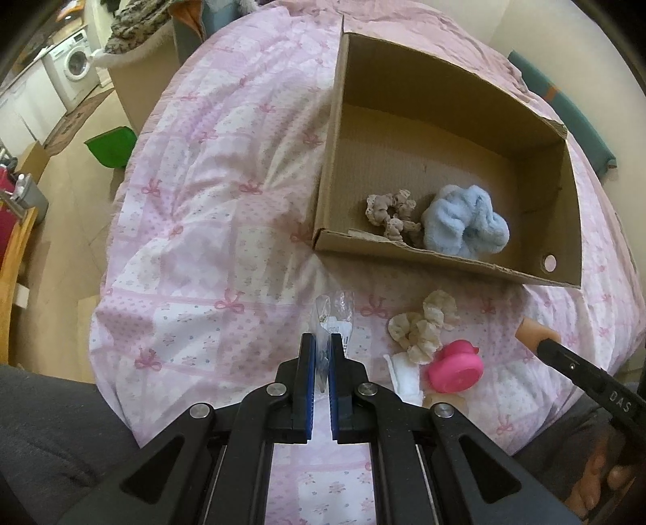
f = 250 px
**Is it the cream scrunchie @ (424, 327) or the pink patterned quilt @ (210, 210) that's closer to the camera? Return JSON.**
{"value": "cream scrunchie"}

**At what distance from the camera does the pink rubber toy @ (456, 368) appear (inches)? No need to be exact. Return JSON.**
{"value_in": 6}

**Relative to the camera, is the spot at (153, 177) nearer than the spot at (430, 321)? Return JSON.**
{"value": false}

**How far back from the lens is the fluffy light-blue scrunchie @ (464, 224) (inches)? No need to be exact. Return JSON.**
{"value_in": 8}

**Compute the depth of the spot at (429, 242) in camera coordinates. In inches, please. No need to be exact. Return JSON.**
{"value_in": 8}

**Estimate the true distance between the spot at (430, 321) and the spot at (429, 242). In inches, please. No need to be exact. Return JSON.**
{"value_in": 3}

